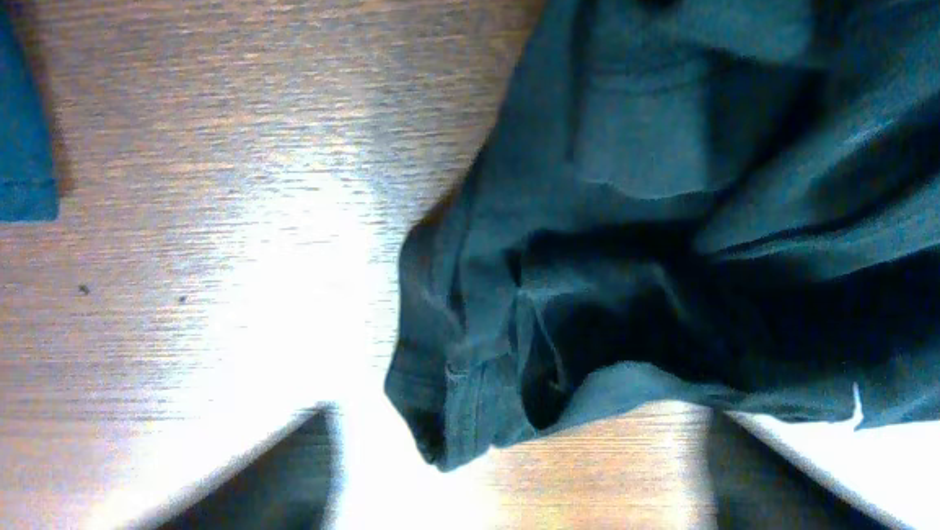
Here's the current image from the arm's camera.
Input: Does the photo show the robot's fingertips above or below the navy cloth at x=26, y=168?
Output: below
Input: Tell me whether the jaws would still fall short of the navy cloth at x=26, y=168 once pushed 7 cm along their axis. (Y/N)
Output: N
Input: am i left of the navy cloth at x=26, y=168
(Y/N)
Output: N
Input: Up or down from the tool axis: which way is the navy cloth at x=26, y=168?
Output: up
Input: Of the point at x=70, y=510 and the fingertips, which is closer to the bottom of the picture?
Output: the point at x=70, y=510
